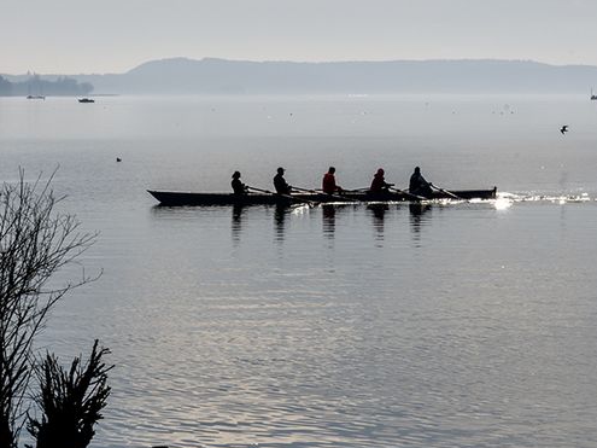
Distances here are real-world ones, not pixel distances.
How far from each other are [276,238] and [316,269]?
12253 millimetres

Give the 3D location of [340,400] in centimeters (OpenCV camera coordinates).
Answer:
(101, 423, 3245)

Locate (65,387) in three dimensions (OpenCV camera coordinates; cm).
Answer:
(-380, 267, 2178)

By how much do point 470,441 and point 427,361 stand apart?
8.82 metres

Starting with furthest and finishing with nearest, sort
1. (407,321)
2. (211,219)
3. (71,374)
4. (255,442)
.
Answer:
1. (211,219)
2. (407,321)
3. (255,442)
4. (71,374)

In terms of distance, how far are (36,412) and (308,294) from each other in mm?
20575

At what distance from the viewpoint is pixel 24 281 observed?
939 inches

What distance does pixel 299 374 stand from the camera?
35004mm

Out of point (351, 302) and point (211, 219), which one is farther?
point (211, 219)

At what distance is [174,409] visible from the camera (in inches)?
1218

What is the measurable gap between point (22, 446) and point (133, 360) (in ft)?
26.4

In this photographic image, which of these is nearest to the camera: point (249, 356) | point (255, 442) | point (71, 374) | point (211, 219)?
point (71, 374)

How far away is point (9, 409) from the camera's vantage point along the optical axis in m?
23.2

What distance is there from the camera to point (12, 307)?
79.1 feet

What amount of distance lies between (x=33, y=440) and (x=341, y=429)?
6.89 metres

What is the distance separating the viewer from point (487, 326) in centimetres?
4355

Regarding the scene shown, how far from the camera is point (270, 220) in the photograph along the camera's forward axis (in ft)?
257

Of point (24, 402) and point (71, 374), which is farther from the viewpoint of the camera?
point (24, 402)

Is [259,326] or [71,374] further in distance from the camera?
[259,326]

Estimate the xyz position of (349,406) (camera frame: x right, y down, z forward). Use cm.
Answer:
(119, 429, 3185)

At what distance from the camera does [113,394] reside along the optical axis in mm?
32650

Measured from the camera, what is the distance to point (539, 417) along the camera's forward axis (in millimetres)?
31017

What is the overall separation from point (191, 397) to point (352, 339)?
30.5 ft
